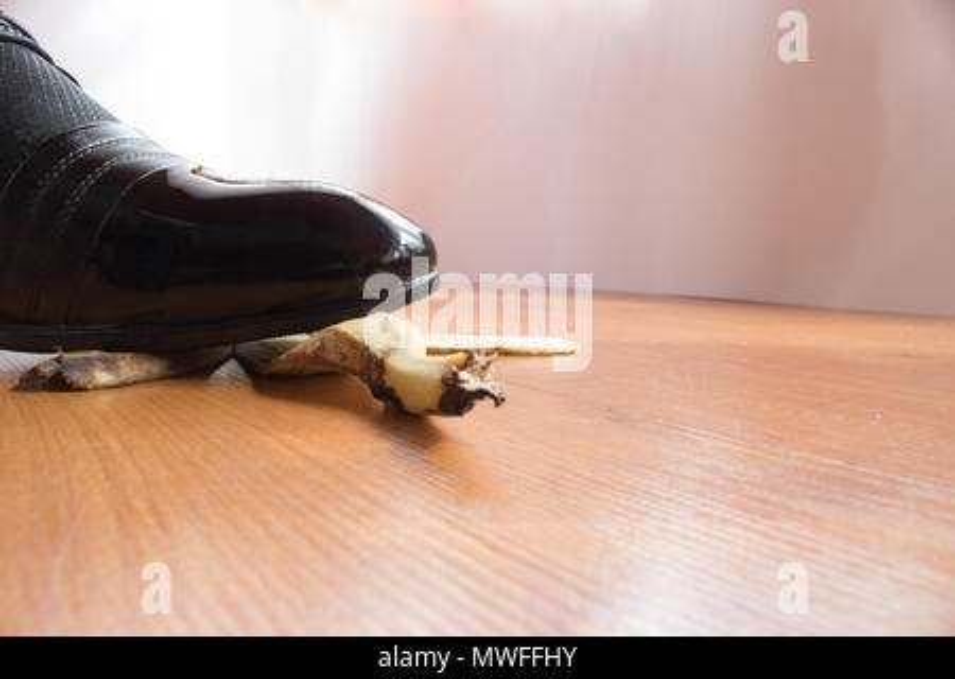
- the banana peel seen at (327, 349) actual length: 18.0 cm
